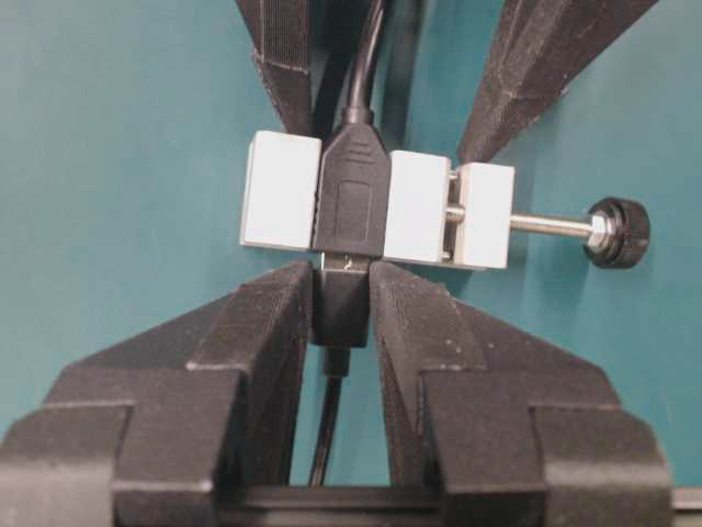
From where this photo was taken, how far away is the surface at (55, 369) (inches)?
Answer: 6.1 in
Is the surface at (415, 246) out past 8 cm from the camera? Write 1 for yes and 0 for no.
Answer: 1
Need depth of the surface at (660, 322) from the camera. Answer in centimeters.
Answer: 17.9 cm
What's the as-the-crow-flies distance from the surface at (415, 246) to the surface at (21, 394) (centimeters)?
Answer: 9.1 cm
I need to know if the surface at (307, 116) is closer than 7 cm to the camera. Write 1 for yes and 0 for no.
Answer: 0
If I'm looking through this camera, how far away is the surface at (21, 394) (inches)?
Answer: 6.1 in
